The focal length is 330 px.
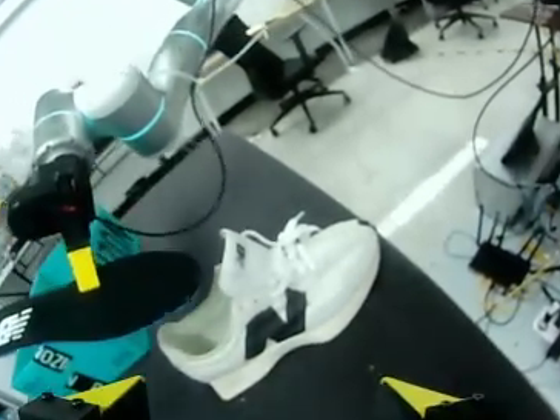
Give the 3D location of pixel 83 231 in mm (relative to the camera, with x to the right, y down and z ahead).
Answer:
(-210, 17, 303)

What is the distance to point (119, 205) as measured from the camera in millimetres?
3141

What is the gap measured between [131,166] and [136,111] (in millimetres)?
2944

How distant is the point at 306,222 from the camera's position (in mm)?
520

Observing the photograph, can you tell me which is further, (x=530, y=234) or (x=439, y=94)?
(x=439, y=94)

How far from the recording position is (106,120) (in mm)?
416

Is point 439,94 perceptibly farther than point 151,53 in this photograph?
No

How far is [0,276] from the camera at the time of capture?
252.7 centimetres

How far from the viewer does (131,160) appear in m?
3.033

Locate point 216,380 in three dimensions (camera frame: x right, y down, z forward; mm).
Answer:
(-78, 208, 355)

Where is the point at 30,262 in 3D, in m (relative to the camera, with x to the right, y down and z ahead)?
(-2.869, 0.487, 2.899)

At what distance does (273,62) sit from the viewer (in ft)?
6.862

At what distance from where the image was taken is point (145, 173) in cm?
315.1

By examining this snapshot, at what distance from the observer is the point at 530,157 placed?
2.748ft

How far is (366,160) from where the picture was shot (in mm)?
1806

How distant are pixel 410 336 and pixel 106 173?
3.307 m

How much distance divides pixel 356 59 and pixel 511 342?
2.905 meters

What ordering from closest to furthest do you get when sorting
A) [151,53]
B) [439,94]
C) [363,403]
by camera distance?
[363,403] < [439,94] < [151,53]

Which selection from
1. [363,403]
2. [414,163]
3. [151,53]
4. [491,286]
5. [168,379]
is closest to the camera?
[363,403]

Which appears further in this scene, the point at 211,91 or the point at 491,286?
the point at 211,91

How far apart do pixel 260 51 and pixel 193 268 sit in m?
2.054

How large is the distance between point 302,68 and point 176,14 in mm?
1535

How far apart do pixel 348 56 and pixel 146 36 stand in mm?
1924
